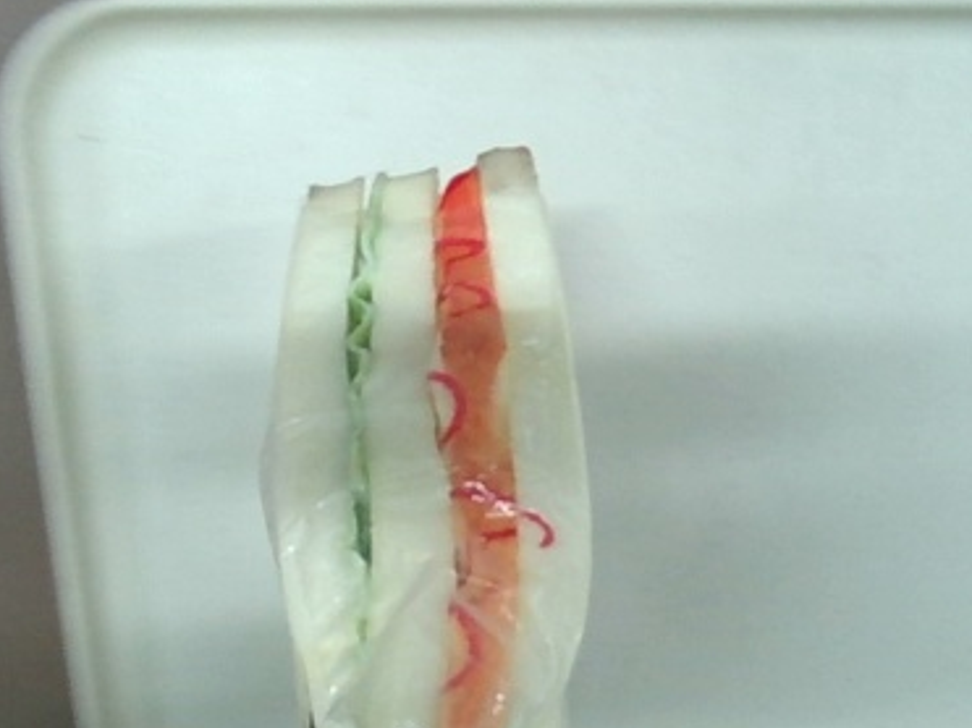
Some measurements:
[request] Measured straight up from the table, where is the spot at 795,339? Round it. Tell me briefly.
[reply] Its height is 0 cm.
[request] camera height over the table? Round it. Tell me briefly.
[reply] It's 28 cm up.
